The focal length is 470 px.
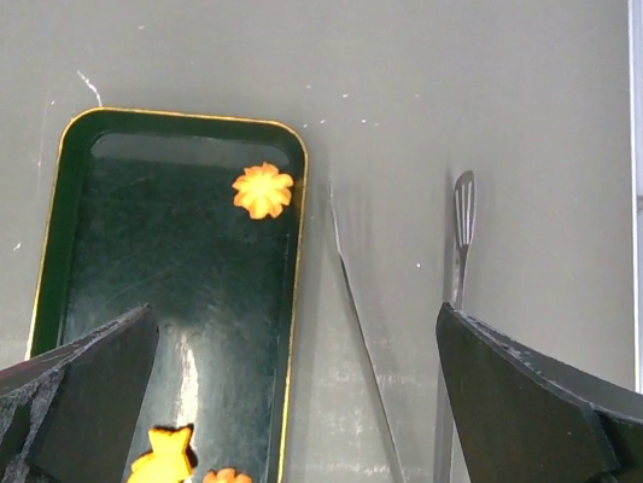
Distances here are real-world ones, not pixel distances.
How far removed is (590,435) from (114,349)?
10.0cm

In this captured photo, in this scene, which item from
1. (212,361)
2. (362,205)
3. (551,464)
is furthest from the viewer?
(362,205)

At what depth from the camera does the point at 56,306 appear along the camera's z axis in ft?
1.10

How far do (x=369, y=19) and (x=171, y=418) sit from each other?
0.35 meters

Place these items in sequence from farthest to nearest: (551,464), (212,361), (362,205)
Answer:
(362,205)
(212,361)
(551,464)

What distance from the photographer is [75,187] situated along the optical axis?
13.80 inches

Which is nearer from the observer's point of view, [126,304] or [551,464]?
[551,464]

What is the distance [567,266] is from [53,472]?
0.38 metres

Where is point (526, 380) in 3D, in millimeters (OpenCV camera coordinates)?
(40, 27, 91)

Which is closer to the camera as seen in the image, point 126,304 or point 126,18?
point 126,304

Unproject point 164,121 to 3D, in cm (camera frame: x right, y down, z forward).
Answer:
(-11.8, -9.1, 35.5)

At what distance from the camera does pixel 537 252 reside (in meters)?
0.37

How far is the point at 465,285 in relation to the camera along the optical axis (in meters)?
0.36

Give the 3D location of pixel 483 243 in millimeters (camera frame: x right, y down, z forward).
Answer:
(125, 2, 369)

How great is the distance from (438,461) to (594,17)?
15.07 inches

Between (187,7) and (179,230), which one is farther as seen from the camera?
(187,7)

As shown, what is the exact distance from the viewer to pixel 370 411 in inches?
13.59

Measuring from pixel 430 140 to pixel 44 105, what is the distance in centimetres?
30.7

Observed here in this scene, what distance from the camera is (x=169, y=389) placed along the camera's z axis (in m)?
0.34

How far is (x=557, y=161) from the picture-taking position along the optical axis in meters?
0.38

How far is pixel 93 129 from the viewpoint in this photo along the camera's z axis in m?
0.35

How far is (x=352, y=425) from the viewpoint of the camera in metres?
0.34

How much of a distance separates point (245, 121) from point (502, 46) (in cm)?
22.3
